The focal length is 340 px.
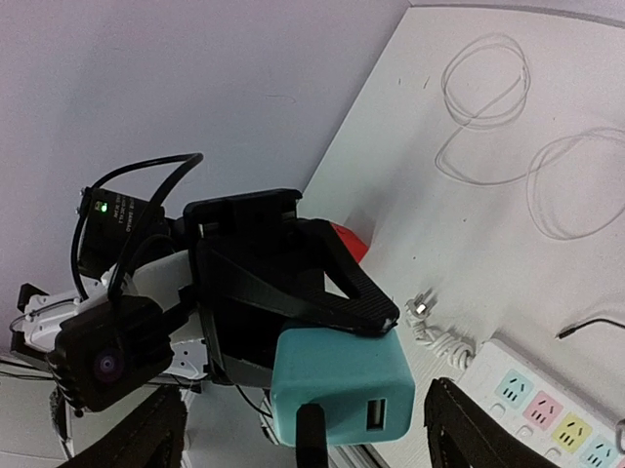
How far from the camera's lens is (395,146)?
1.755 feet

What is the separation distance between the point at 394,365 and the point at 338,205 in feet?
1.722

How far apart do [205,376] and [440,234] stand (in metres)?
0.419

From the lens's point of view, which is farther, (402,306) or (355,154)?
(355,154)

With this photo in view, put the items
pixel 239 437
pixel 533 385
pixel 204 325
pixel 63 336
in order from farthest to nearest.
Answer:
1. pixel 239 437
2. pixel 533 385
3. pixel 204 325
4. pixel 63 336

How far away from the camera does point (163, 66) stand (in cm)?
45.5

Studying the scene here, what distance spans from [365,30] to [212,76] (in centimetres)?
33.0

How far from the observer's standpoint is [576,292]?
0.281 meters

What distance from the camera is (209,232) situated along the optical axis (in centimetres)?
15.8

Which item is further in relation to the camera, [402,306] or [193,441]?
[193,441]

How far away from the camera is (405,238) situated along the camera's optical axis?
0.477 meters

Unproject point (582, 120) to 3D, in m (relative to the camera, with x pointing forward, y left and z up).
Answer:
(0.305, -0.347, 0.144)

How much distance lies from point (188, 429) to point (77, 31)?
94.3cm

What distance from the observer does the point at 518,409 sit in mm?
270

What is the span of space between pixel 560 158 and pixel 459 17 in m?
0.348

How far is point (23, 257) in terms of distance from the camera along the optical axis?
455 millimetres

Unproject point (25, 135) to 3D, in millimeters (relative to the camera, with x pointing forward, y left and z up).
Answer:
(382, 436, 156)

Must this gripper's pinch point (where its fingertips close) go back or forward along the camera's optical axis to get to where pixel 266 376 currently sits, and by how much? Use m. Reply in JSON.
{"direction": "forward", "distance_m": 0.045}

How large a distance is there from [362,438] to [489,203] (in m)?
0.391

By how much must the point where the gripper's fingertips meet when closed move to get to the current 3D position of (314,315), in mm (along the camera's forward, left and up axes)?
(18, -4, 25)

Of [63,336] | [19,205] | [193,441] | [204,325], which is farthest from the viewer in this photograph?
[193,441]

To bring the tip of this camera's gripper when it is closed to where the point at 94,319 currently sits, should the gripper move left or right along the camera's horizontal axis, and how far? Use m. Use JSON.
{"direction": "left", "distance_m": 0.081}

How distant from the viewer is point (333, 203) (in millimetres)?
616

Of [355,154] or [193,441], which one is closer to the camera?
[355,154]

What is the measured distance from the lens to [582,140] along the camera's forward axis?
303 mm

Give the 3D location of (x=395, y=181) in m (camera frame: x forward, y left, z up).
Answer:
(0.520, -0.143, 0.085)

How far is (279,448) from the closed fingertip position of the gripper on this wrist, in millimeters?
551
